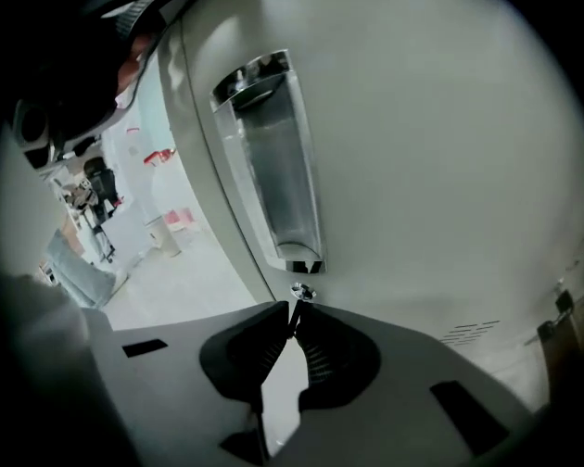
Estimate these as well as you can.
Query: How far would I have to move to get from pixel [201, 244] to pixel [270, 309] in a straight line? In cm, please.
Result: roughly 59.4 cm
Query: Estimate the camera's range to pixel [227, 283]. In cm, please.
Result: roughly 40.1 cm
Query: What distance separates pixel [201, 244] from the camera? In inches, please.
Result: roughly 21.6 in
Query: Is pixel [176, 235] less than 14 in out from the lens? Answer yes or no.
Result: no
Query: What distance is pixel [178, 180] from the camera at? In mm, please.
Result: roughly 417 mm
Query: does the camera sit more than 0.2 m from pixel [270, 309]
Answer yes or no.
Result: no
